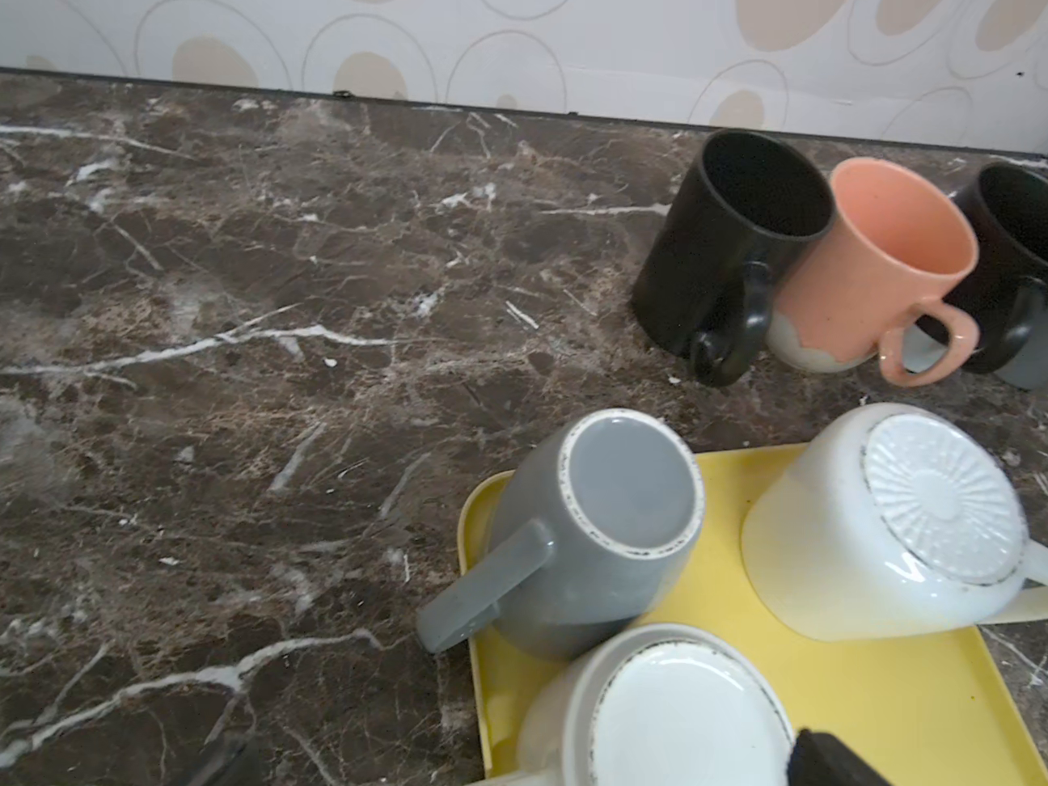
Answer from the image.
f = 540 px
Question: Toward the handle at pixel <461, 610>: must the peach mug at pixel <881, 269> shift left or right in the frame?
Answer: left

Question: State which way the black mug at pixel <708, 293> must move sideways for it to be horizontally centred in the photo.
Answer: left

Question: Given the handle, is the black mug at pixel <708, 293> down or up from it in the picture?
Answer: up

